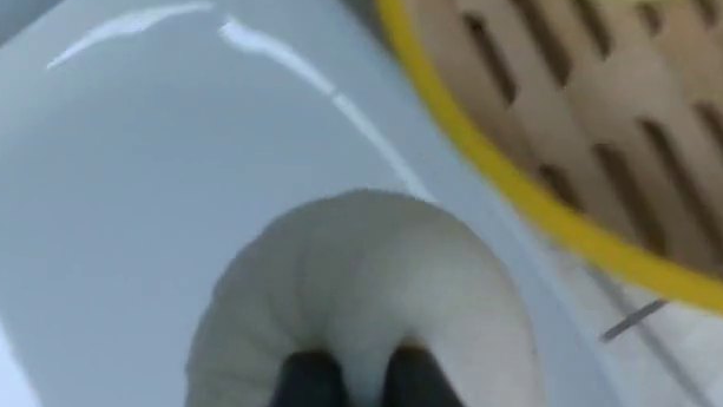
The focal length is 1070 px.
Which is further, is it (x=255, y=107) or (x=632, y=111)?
(x=255, y=107)

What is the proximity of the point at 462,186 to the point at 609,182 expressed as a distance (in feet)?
0.135

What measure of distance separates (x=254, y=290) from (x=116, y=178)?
23.7cm

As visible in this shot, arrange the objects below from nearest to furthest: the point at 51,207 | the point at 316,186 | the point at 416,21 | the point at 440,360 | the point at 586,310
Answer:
the point at 440,360
the point at 416,21
the point at 586,310
the point at 316,186
the point at 51,207

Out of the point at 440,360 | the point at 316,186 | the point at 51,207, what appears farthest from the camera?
the point at 51,207

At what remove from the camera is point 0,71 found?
1.171ft

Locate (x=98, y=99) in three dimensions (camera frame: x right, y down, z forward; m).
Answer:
(-0.089, -0.035, 0.358)

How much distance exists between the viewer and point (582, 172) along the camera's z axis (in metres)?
0.288

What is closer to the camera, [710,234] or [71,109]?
[710,234]

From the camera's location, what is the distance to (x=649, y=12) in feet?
0.981

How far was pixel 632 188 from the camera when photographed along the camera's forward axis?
288 millimetres

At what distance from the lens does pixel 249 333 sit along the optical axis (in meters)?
0.124

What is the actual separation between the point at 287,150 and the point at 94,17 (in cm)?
8.0

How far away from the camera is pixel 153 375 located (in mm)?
339

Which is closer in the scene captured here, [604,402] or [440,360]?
[440,360]

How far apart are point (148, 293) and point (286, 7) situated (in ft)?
0.334

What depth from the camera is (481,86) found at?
291 mm

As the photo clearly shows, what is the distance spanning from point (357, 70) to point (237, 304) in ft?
0.658

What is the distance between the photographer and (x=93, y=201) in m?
0.353

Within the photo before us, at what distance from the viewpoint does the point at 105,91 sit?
35.8cm

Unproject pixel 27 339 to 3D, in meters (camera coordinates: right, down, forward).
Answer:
(-0.110, 0.045, 0.352)

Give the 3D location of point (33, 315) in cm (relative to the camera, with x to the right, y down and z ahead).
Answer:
(-10.9, 3.7, 35.3)

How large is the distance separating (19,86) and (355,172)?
4.86 inches
